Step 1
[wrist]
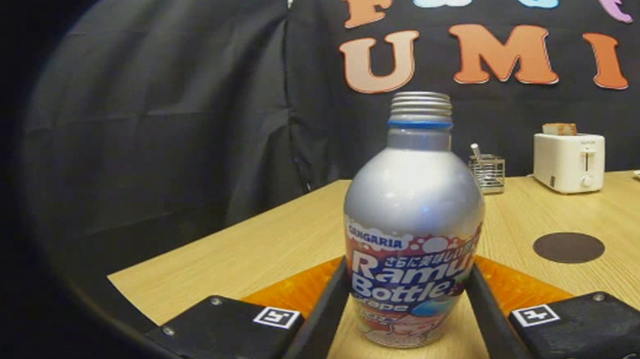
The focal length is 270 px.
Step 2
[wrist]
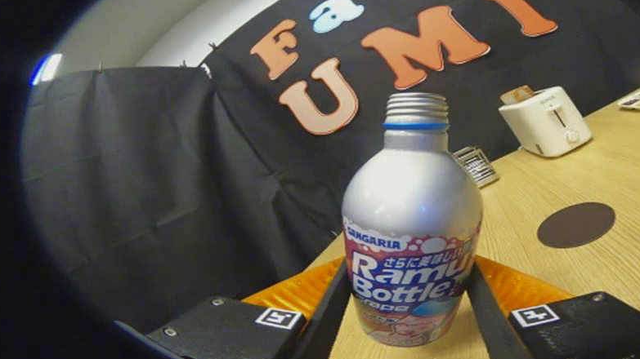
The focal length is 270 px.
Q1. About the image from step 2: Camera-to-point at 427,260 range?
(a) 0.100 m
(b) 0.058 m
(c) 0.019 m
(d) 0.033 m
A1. (a) 0.100 m

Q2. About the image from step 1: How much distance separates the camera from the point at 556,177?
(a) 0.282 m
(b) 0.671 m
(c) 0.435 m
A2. (c) 0.435 m

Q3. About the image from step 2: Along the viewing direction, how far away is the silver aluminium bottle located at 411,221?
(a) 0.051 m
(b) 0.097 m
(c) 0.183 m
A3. (b) 0.097 m

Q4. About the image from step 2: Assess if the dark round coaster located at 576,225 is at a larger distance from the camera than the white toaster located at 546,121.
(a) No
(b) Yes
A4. (a) No

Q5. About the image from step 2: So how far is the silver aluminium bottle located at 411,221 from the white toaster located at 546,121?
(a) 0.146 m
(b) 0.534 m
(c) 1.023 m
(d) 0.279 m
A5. (b) 0.534 m

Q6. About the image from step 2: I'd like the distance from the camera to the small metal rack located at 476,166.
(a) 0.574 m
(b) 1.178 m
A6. (a) 0.574 m

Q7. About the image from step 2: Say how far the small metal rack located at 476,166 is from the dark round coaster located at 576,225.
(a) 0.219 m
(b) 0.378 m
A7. (b) 0.378 m

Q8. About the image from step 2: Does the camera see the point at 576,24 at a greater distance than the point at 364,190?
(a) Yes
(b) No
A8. (a) Yes

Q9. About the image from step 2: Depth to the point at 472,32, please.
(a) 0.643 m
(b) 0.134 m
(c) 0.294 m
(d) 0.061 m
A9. (a) 0.643 m

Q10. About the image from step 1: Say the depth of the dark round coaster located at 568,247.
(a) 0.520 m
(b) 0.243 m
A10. (b) 0.243 m

